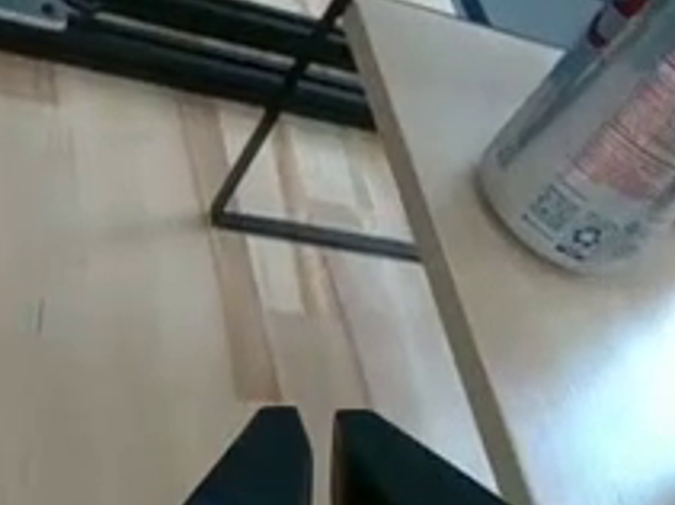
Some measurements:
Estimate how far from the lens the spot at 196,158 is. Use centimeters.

55

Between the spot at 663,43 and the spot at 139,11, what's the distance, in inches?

14

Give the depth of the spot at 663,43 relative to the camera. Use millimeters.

324

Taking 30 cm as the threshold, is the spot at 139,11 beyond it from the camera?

Yes.

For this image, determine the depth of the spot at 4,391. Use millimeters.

403

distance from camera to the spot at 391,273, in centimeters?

57

